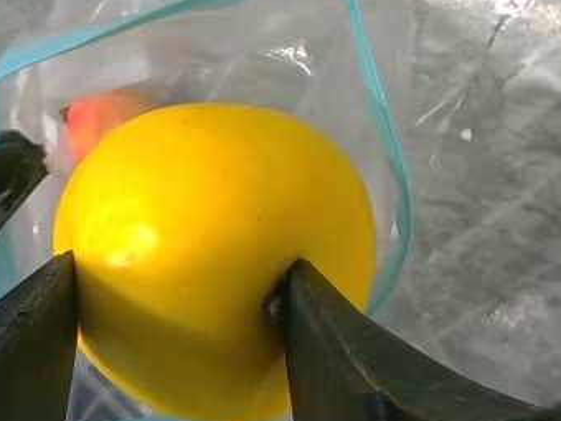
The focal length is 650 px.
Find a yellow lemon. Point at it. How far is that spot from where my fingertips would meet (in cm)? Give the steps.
Where the fingertips would meet: at (180, 271), depth: about 14.9 cm
Yellow lemon: at (197, 202), depth: about 13.2 cm
Forward = object depth - fingertip depth = 13.2 - 14.9 = -1.7 cm
Right of the fingertips: about 0.4 cm
Down from the fingertips: about -1.6 cm
Distance = sqrt(forward^2 + right^2 + down^2) = sqrt((-1.7)^2 + 0.4^2 + (-1.6)^2) = 2.4 cm
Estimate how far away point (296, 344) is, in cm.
11.7
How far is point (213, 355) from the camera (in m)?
0.134
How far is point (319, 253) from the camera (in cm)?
14.4
